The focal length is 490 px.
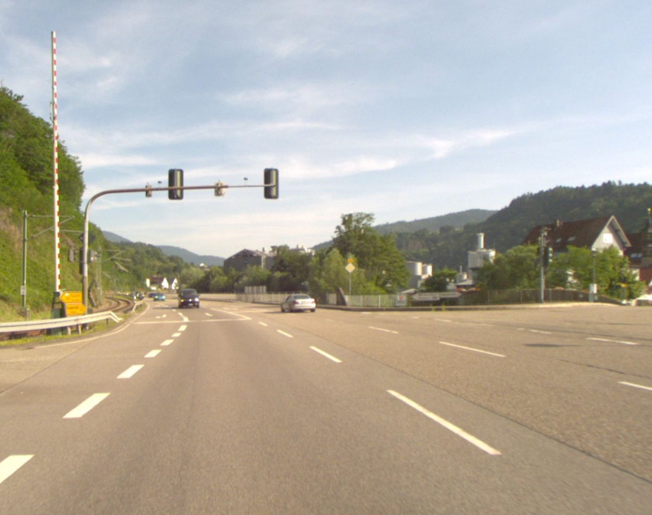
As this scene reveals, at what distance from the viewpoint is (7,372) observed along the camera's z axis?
996 cm

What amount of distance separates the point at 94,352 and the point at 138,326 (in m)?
9.93

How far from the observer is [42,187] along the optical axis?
6328 centimetres

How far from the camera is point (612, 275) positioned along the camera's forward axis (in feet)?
254

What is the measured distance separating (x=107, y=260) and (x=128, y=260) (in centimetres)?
263

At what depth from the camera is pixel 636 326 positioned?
19.1m

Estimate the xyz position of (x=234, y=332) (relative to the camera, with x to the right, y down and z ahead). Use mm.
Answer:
(-3813, 3005, 19256)

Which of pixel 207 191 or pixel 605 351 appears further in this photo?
pixel 207 191

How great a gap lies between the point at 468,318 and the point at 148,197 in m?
15.1

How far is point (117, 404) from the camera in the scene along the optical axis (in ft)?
23.1

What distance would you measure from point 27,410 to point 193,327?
15.7 m

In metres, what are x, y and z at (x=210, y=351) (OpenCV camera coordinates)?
(-3.31, 2.63, 13.29)

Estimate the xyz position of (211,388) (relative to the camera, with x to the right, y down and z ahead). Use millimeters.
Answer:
(-2033, 2259, 8168)

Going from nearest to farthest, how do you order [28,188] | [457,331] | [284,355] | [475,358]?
[475,358]
[284,355]
[457,331]
[28,188]

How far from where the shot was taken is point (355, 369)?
10192 mm

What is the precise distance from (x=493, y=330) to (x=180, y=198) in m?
13.2

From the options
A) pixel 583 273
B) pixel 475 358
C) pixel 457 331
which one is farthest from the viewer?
pixel 583 273

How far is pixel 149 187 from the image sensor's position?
800 inches

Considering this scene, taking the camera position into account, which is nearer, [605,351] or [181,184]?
[605,351]

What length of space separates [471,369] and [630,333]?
9.00m

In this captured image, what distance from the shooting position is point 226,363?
36.3 feet

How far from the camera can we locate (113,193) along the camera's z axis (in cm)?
1983

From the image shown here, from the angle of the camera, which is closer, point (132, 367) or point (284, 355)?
point (132, 367)
